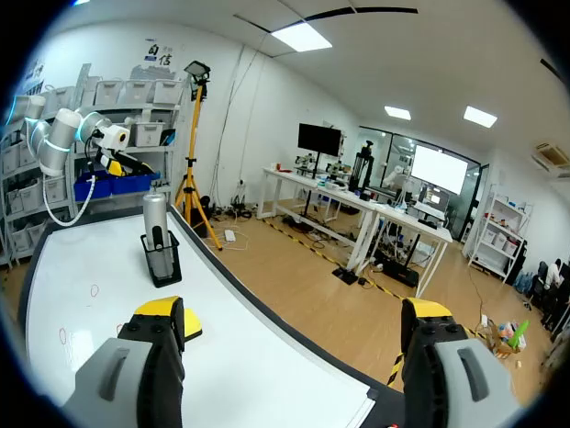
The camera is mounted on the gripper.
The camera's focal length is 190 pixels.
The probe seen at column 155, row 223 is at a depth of one foot.
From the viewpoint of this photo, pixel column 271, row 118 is ten feet away.
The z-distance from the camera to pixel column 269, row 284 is five feet.
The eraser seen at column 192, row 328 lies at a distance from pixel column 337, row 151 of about eight feet.
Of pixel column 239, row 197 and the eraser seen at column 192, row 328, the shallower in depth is the eraser seen at column 192, row 328.
